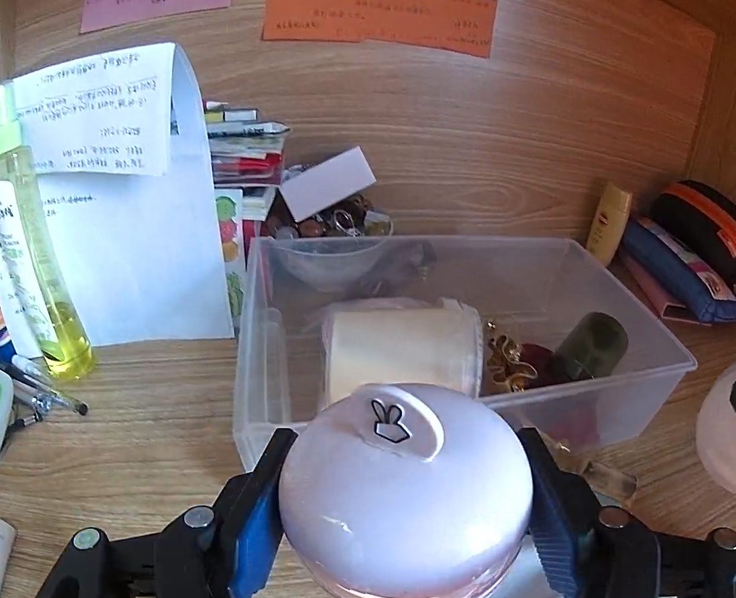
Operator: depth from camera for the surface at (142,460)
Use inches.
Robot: 8.1in
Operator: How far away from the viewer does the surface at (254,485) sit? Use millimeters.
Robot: 86mm
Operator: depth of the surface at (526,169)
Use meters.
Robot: 0.408m
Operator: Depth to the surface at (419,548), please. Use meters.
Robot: 0.065m
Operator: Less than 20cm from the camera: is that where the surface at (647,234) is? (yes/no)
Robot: no
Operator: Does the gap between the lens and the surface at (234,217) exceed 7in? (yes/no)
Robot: yes
